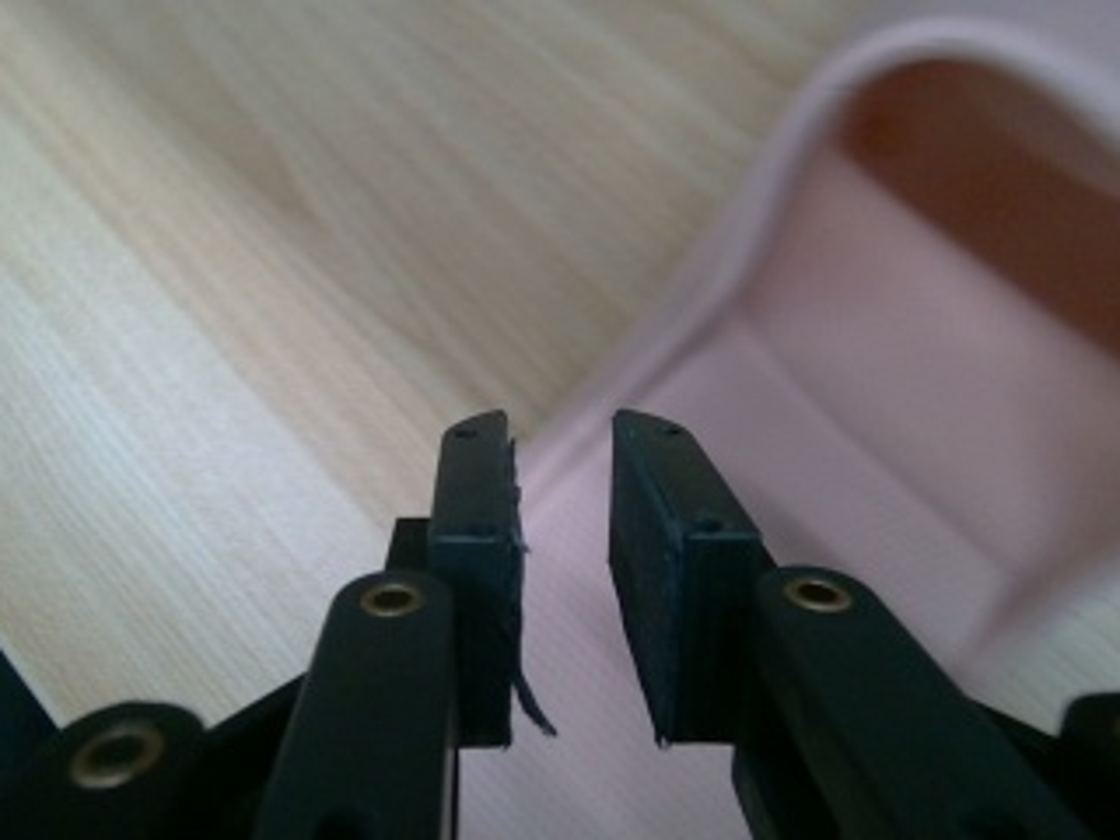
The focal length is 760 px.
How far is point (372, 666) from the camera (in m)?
0.062
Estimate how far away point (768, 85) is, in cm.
18.6
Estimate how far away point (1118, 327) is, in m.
0.163
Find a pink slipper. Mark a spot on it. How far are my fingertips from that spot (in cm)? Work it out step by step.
Where the fingertips would meet: at (559, 464), depth ≈ 11.2 cm
Pink slipper: at (936, 341), depth ≈ 16.7 cm
Forward = object depth - fingertip depth = 16.7 - 11.2 = 5.5 cm
Right of the fingertips ≈ 8.8 cm
Down from the fingertips ≈ -2.4 cm
Distance = √(forward² + right² + down²) = √(5.5² + 8.8² + (-2.4)²) = 10.7 cm
